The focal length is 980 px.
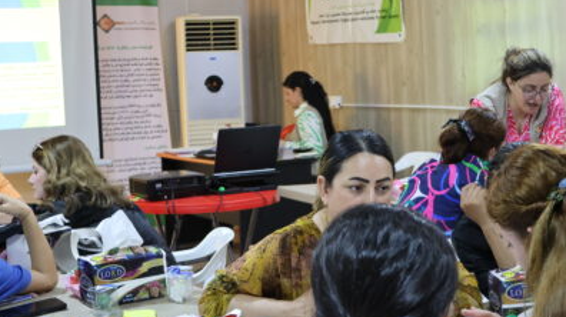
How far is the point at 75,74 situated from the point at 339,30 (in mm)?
2335

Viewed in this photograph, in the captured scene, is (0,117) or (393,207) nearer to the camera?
(393,207)

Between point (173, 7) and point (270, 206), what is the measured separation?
10.5ft

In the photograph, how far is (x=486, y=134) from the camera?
141 inches

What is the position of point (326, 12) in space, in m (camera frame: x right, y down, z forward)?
(0.38, -1.28, 8.60)

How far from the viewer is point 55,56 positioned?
28.3 ft

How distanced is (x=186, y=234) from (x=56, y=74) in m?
1.87

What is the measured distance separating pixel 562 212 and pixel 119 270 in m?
1.57

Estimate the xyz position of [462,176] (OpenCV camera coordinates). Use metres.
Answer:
(0.66, 0.07, 3.56)

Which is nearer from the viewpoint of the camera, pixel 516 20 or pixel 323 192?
pixel 323 192

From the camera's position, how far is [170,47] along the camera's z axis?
9517 millimetres

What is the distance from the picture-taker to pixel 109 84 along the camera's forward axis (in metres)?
9.07

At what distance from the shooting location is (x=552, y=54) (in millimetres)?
6294

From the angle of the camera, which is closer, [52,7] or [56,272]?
[56,272]

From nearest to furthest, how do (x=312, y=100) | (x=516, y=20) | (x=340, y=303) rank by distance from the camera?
(x=340, y=303), (x=516, y=20), (x=312, y=100)

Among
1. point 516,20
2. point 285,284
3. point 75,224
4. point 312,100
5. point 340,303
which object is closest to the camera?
point 340,303

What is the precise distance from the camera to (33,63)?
856 cm

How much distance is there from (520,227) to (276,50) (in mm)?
7476

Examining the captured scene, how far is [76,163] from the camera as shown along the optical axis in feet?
13.7

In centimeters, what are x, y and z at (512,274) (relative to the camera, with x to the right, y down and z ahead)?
(62, 31, 262)

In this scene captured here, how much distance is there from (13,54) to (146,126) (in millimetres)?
1396

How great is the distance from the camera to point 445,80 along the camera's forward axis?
7.32 meters

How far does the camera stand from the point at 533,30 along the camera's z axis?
643 centimetres
